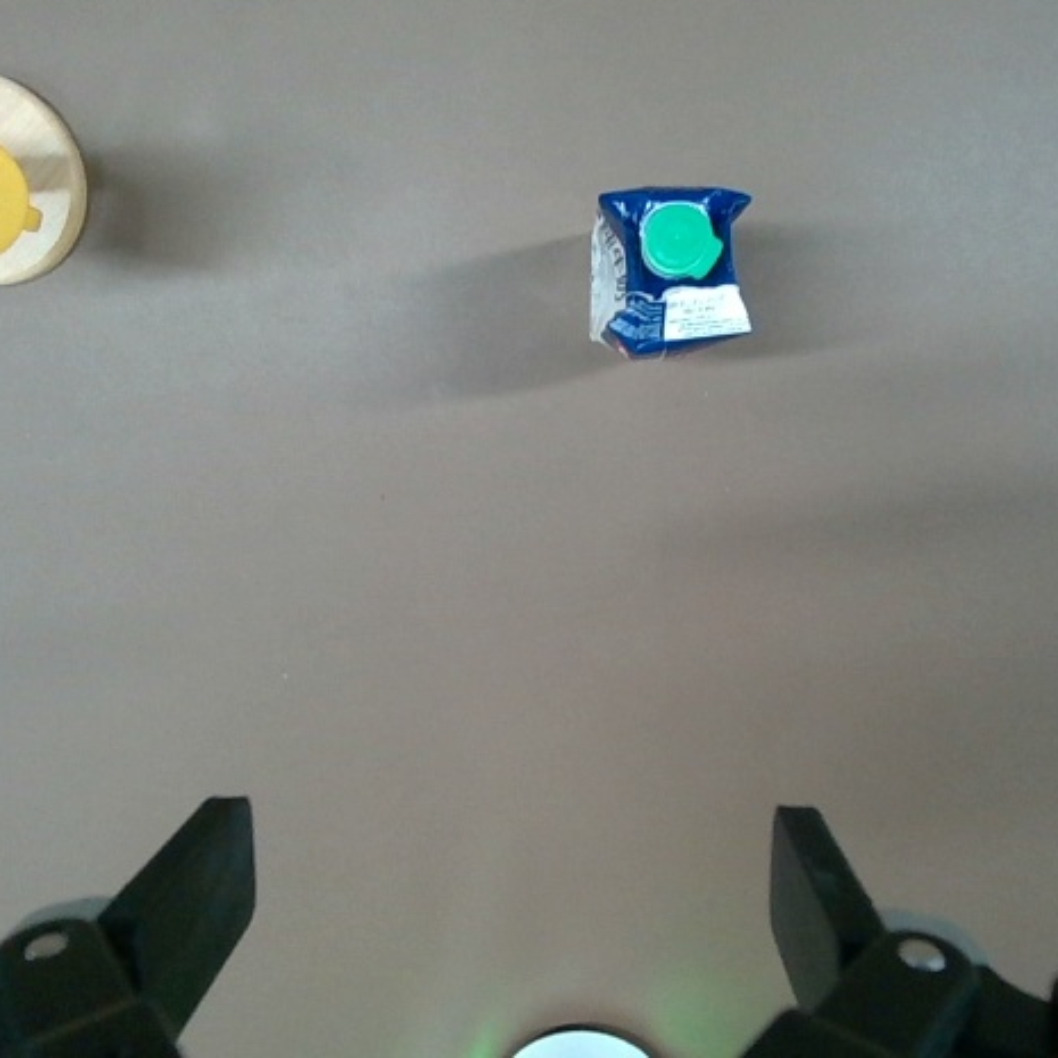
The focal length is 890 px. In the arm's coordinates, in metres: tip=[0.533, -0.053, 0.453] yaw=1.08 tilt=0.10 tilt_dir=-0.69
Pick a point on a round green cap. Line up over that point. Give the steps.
Round green cap: pixel (681, 244)
Where the gripper would land: (567, 488)
Offset right in the image ~ 0.057 m
Offset up in the image ~ 0.138 m
Image right, in the arm's axes = (cos(yaw), sin(yaw)) = (cos(1.08), sin(1.08)) = (0.471, 0.882)
Image up, in the arm's axes = (-sin(yaw), cos(yaw)) = (-0.882, 0.471)
Move = offset right * image right + offset up * image up = 0.057 * (0.471, 0.882) + 0.138 * (-0.882, 0.471) = (-0.095, 0.115) m
Target = tip + move = (0.533, -0.053) + (-0.095, 0.115) = (0.438, 0.062) m
Length of the move = sqrt((-0.095)**2 + 0.115**2) = 0.149 m
Lined up already (within 0.02 m)? 0.149 >= 0.02, so no
